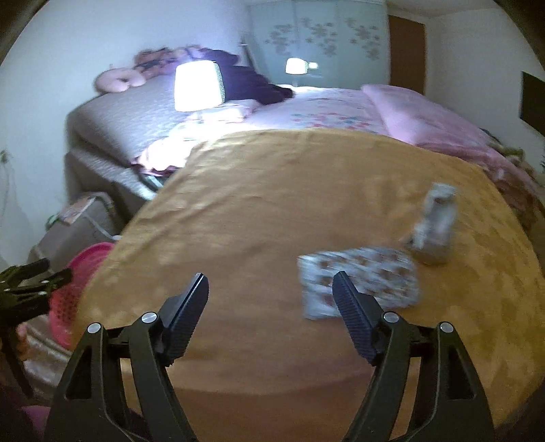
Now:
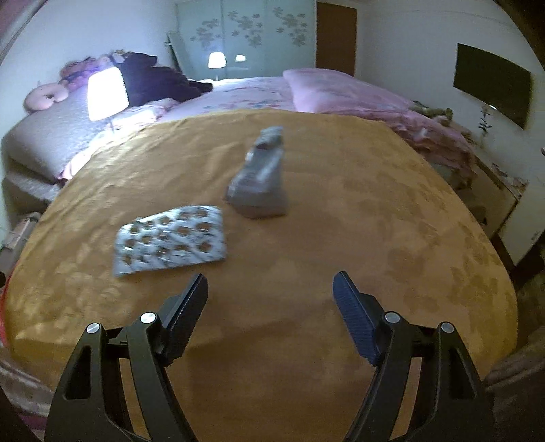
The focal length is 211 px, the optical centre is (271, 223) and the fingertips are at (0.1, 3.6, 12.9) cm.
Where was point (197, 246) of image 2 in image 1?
[401, 291]
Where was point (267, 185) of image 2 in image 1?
[446, 239]
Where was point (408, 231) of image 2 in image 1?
[509, 283]
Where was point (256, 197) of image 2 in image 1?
[437, 249]
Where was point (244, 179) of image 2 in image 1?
[428, 230]
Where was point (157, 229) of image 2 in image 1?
[356, 269]
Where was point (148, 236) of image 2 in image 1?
[349, 276]
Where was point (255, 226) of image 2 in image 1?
[431, 273]
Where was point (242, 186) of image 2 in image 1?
[428, 237]
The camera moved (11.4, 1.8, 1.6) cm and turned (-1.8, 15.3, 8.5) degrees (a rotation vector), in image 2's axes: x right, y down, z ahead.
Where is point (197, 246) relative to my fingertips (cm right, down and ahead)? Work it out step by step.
Same point in image 1: (401, 291)
Lens distortion: too large to triangulate
Depth ≈ 13.5 cm
Right of the camera ≈ -5.0 cm
Down from the camera ≈ 1.5 cm
Offset = (right, down, depth) - fingertips = (-5.0, 1.5, 13.5) - (0.1, 3.6, 12.9) = (-5.1, -2.1, 0.6) cm
Between the fingers? no
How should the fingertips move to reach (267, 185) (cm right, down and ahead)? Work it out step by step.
Same point in image 1: (446, 239)
Lens distortion: too large to triangulate
Depth ≈ 15.4 cm
Right of the camera = (x - centre x) * depth / focal length = (267 - 271) * 15.4 / 211 = -0.3 cm
Down from the camera = (y - centre y) * depth / focal length = (185 - 223) * 15.4 / 211 = -2.8 cm
Offset = (right, down, depth) - fingertips = (-0.3, -2.8, 15.4) - (0.1, 3.6, 12.9) = (-0.4, -6.4, 2.5) cm
Between the fingers? no
